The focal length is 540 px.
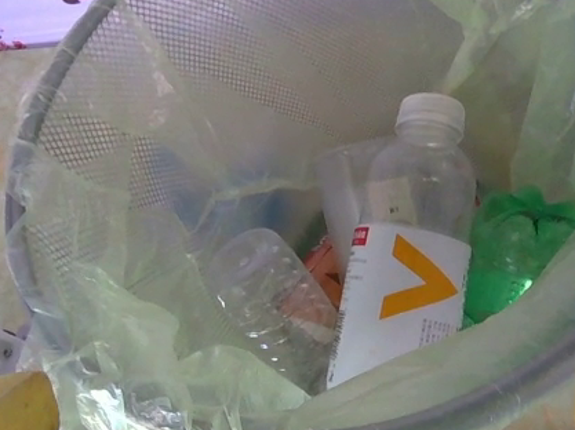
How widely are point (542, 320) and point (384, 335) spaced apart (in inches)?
5.75

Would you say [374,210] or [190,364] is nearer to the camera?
[190,364]

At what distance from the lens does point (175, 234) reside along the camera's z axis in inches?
12.17

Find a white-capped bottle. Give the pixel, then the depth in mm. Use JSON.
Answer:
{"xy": [411, 250], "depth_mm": 287}

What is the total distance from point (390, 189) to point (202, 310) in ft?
0.447

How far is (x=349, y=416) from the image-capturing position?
143mm

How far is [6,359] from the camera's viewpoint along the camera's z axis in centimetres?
37.3

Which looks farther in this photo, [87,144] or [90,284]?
[87,144]

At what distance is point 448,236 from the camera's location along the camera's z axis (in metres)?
0.294

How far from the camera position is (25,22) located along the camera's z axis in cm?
74.5

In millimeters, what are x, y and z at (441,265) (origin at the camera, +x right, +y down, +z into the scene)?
(82, 27, 285)

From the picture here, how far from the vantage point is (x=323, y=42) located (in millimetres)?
330

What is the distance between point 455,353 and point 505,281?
159 millimetres

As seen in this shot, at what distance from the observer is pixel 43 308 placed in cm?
18.8

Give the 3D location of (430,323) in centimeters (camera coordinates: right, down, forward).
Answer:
(7.4, 5.5, 27.7)

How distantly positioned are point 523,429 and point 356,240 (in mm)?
191

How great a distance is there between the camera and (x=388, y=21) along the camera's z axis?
30.7 cm
